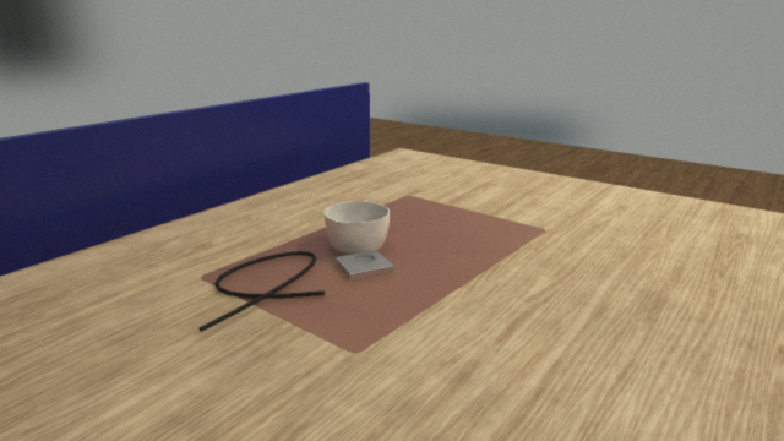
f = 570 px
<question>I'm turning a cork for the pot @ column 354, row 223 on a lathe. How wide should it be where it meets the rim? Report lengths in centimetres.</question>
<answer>10.1 cm</answer>
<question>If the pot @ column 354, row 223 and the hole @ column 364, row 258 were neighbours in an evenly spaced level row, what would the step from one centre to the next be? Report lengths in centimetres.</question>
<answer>8.2 cm</answer>
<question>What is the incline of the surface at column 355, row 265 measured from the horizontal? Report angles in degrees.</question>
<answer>6°</answer>
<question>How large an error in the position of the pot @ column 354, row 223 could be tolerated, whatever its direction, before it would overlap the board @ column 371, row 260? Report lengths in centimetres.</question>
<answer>1.1 cm</answer>
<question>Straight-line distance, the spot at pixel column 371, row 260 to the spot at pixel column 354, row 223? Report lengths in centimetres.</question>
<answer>6.1 cm</answer>
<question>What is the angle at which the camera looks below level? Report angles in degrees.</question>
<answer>20°</answer>
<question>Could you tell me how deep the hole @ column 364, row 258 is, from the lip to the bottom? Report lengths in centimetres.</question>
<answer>0.4 cm</answer>
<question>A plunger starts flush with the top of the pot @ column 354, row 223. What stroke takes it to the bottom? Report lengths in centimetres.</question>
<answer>5.0 cm</answer>
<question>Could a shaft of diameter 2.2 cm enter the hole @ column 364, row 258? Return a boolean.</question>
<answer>true</answer>
